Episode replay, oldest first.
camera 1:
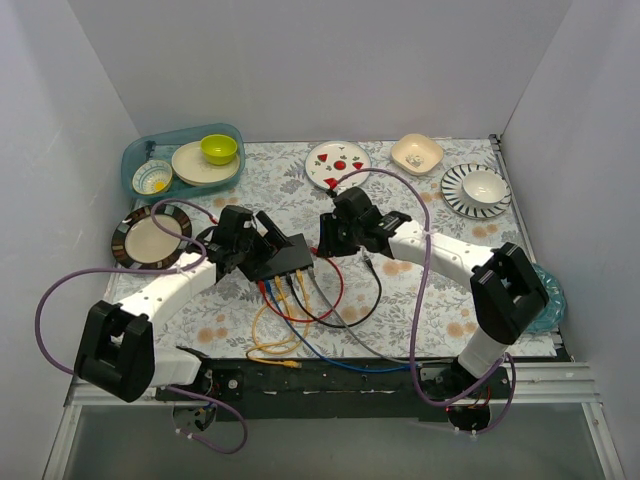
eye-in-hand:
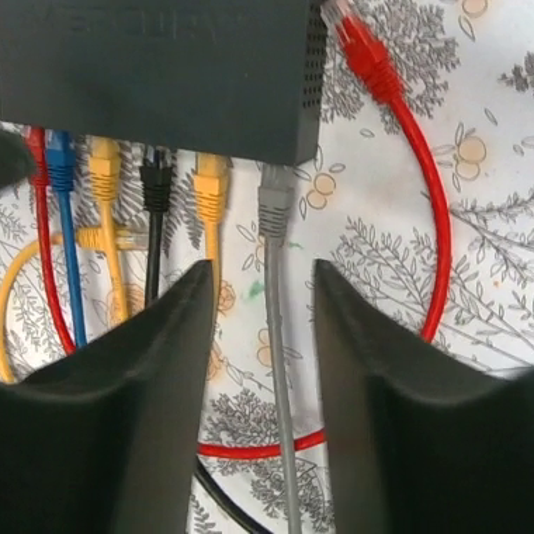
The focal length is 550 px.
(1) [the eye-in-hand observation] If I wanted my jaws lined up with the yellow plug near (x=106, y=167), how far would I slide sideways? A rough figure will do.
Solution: left by 3 in
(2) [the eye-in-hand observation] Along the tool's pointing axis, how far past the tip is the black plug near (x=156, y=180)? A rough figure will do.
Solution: approx. 3 in
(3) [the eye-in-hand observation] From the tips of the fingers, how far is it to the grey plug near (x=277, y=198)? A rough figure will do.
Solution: approx. 3 in
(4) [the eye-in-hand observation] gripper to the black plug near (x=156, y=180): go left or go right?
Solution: left
